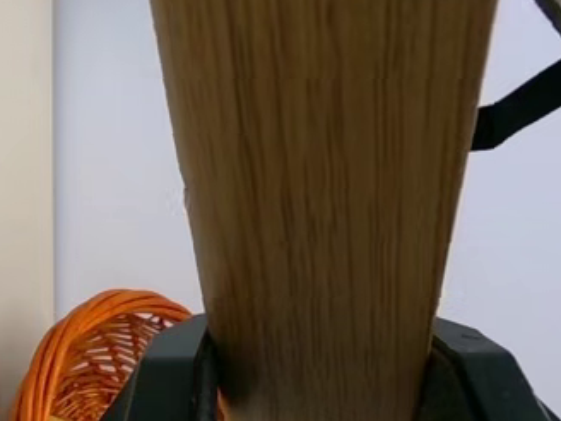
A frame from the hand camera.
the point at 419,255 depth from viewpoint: 7.3 centimeters.
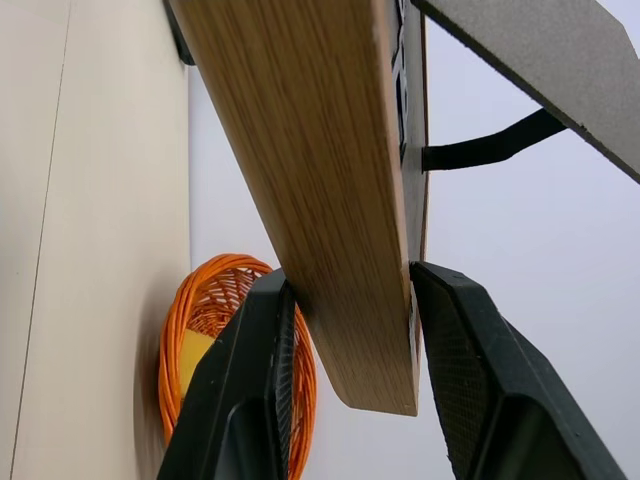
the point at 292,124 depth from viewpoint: 6.1 centimeters.
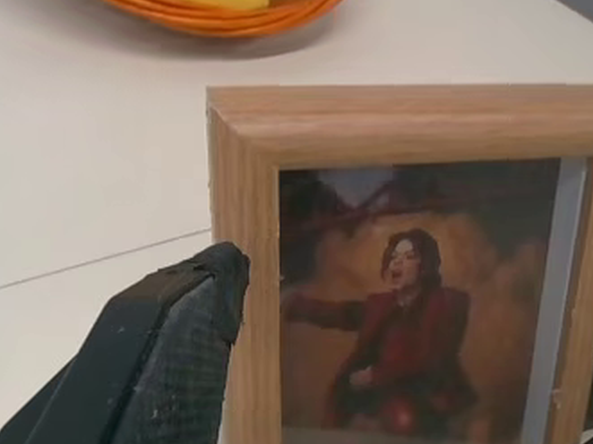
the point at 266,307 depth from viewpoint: 17.3 centimeters.
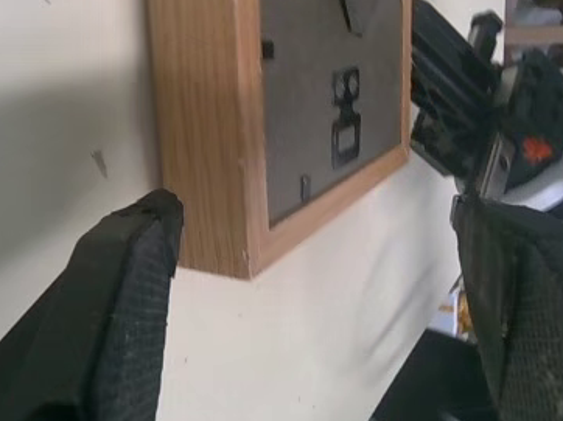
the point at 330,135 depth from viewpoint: 16.7 centimeters.
